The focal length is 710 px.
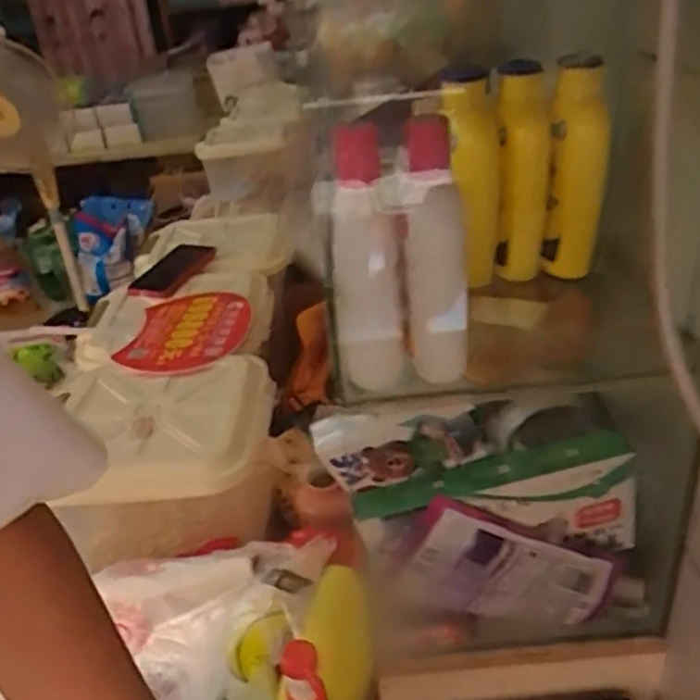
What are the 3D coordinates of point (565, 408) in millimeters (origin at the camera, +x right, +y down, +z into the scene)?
(182, 50, 604)

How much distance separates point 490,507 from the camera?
48.4cm

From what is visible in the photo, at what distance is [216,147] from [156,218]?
835mm

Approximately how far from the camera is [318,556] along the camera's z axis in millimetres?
692

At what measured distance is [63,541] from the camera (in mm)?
411

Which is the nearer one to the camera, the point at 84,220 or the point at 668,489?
the point at 668,489

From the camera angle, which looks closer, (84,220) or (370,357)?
(370,357)

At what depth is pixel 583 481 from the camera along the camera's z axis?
48.2 centimetres

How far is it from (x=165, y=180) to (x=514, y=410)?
2311 mm

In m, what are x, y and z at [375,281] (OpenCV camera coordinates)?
(0.016, -0.042, 0.436)

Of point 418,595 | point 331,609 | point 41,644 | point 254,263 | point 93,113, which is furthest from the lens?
point 93,113

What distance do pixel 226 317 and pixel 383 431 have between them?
59.6cm

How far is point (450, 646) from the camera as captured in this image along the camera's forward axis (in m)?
0.547

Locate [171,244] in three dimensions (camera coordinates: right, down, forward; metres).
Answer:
(-0.303, -0.179, 1.213)

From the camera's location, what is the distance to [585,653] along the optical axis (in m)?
0.551

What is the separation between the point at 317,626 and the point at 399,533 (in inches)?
8.28

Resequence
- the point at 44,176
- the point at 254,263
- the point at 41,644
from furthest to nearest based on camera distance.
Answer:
the point at 44,176, the point at 254,263, the point at 41,644

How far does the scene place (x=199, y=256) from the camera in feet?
3.864

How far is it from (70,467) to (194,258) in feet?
2.733

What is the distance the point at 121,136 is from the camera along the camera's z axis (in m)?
2.624

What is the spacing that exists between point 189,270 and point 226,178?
0.806m

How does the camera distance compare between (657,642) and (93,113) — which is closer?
(657,642)

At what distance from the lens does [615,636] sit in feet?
1.794
